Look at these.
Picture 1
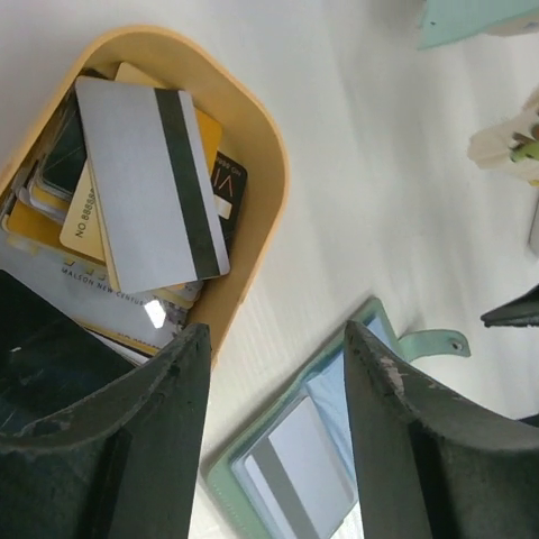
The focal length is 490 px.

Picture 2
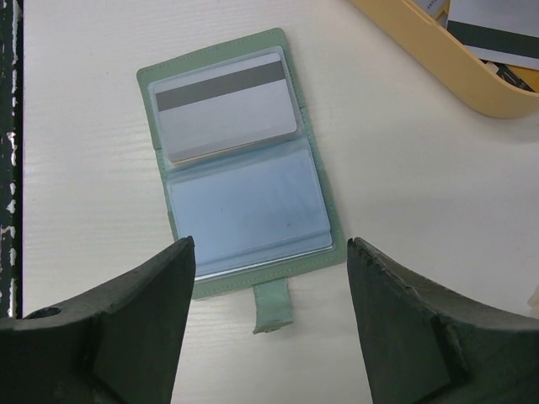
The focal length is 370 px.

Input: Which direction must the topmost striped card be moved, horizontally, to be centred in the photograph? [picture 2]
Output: left
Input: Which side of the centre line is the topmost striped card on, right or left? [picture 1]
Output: left
